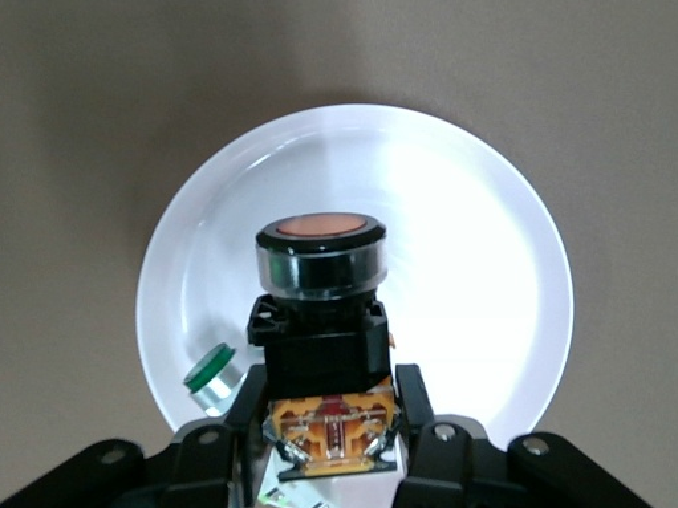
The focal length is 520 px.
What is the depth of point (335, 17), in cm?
21.3
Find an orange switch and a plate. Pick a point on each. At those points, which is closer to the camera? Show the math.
Orange switch: pixel (321, 281), depth ≈ 12.3 cm
Plate: pixel (500, 281), depth ≈ 23.1 cm
Depths: 12.3 < 23.1
Closer: orange switch
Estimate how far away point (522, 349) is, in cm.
23.6
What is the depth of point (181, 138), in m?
0.218
